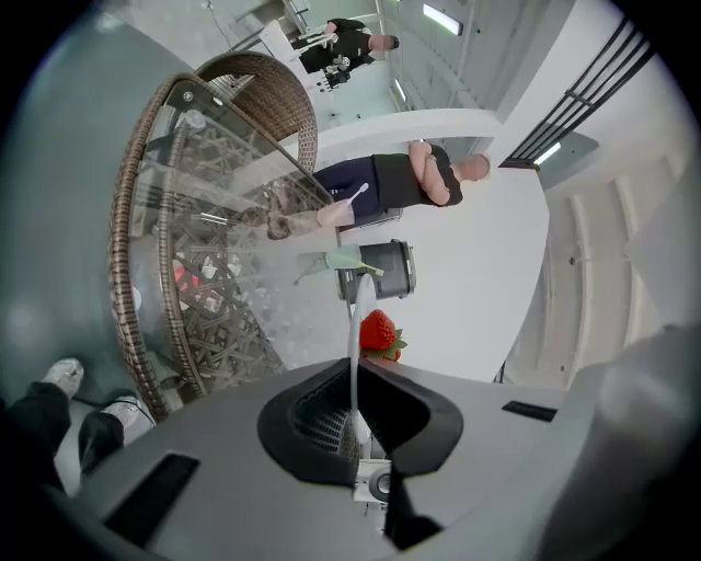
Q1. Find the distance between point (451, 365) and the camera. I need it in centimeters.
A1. About 202.5 centimeters.

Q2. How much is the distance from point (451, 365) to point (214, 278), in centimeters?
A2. Around 276.5 centimeters.

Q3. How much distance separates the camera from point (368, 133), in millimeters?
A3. About 1248 millimeters.

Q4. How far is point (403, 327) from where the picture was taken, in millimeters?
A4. 2115 millimeters from the camera.

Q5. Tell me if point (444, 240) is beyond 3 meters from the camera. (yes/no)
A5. no

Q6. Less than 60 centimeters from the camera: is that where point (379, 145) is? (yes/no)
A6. no

